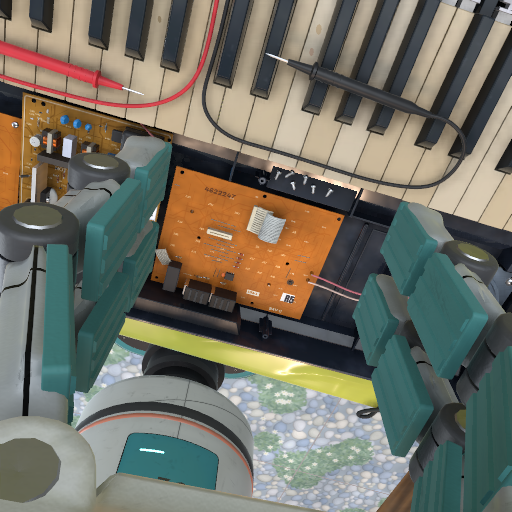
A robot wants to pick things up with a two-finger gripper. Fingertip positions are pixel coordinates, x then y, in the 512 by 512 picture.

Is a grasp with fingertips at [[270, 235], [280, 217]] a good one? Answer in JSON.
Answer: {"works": false, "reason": "too_narrow"}

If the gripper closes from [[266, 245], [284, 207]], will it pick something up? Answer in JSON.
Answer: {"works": true}

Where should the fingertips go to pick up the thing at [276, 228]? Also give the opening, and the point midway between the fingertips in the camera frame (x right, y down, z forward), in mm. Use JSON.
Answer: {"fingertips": [[256, 247], [278, 198]], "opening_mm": 54, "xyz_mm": [11, -30, 448]}

